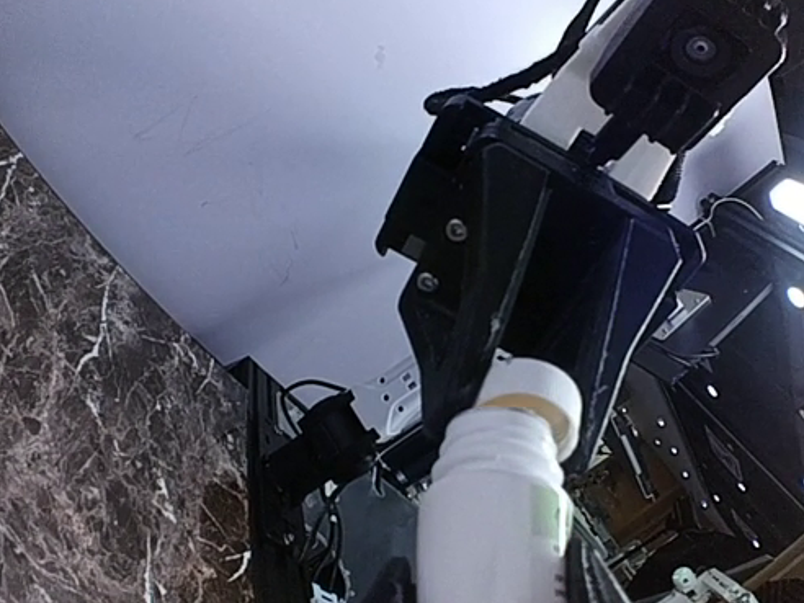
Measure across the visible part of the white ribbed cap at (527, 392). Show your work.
Actual span ≈ 2.3 cm
Edges: (491, 367), (579, 428)
Apparent span = sqrt((579 - 491)^2 + (428 - 367)^2) = 107 px
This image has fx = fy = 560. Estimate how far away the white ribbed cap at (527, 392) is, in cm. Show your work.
Distance from the camera = focal length * actual span / apparent span = 560 * 2.3 / 107 = 12.0 cm
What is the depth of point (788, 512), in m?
4.681
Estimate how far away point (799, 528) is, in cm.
445.4
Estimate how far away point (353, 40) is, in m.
0.614
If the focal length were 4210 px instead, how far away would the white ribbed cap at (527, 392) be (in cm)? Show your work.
Distance from the camera = focal length * actual span / apparent span = 4210 * 2.3 / 107 = 90.5 cm
